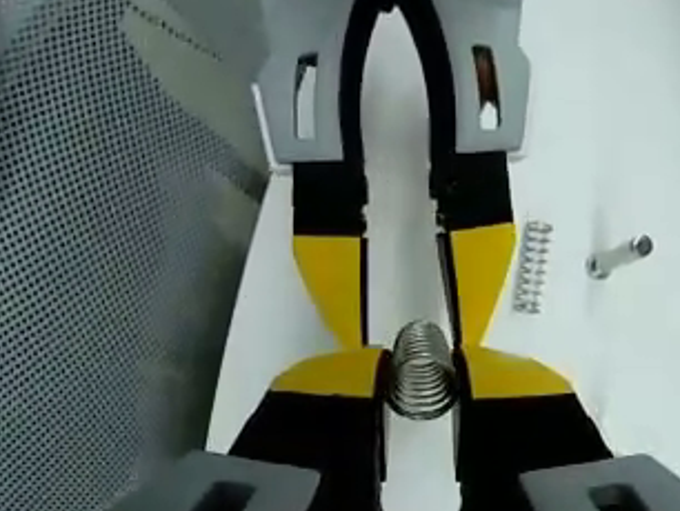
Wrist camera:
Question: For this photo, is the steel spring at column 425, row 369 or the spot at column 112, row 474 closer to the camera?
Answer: The steel spring at column 425, row 369 is closer to the camera.

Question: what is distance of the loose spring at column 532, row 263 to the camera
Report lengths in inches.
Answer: 10.0 inches, roughly.

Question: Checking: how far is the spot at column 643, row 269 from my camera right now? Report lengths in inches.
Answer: I'd estimate 9.6 inches.

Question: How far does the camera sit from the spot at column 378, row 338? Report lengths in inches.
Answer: The camera is 10.1 inches from the spot at column 378, row 338.

